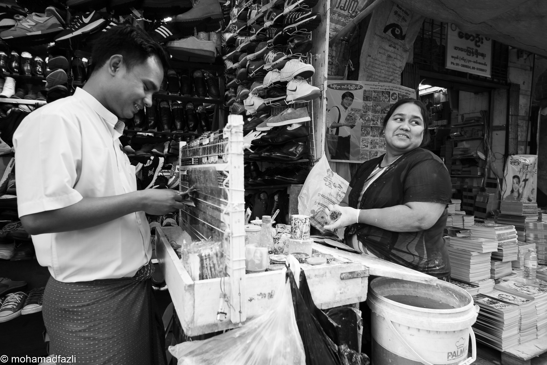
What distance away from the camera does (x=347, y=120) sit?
3.33m

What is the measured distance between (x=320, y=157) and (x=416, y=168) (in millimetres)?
1063

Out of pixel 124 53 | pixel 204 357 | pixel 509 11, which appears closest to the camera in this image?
pixel 204 357

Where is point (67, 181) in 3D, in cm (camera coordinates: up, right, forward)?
(0, -62, 94)

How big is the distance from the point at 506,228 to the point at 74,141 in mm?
3668

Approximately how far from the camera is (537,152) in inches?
210

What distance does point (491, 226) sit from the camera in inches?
121

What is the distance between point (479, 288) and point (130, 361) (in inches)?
114

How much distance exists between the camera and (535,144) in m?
5.24

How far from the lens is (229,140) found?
0.94m

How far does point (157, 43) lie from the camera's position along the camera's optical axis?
1265mm

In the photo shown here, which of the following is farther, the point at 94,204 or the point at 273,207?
the point at 273,207

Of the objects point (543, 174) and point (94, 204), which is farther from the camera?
point (543, 174)

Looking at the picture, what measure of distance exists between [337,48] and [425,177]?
8.30 feet

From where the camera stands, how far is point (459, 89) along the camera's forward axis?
5.10 metres

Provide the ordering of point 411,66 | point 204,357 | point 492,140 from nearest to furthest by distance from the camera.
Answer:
1. point 204,357
2. point 411,66
3. point 492,140

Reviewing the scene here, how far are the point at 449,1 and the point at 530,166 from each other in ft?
9.55

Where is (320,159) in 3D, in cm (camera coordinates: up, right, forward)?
(19, 37, 251)

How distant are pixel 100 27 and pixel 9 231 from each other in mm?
2065

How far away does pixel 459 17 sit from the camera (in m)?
3.02

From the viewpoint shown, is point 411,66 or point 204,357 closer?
point 204,357

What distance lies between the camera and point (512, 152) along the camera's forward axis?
507 cm

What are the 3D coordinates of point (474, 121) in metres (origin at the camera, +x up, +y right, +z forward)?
(1.01, 3.33, 5.18)
